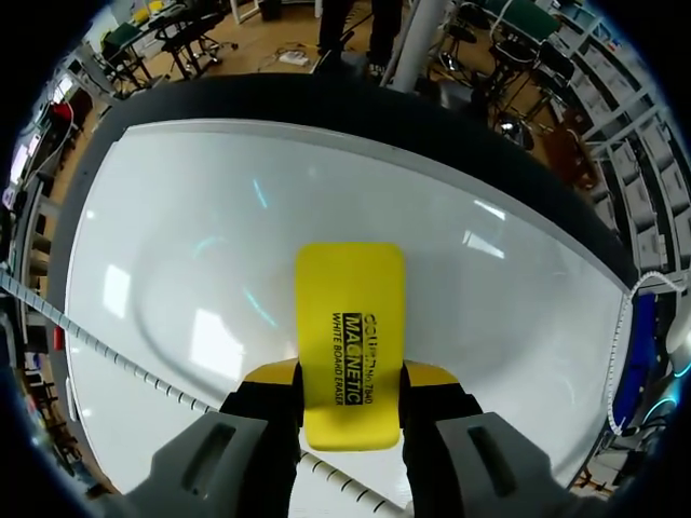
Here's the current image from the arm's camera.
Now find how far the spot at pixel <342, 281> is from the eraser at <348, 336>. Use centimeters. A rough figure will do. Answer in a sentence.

Going straight from the eraser at <348, 336> to the spot at pixel <342, 281> covers 2 centimeters.

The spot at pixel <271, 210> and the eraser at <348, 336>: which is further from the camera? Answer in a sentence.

From the camera's viewpoint, the farther of the spot at pixel <271, 210> and the eraser at <348, 336> is the spot at pixel <271, 210>.

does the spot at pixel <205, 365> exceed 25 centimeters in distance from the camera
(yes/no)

no

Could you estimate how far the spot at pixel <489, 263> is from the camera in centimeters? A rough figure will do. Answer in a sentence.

Along the camera's viewing axis, the spot at pixel <489, 263> is 14 centimeters out.

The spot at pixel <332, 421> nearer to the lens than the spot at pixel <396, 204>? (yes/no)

yes

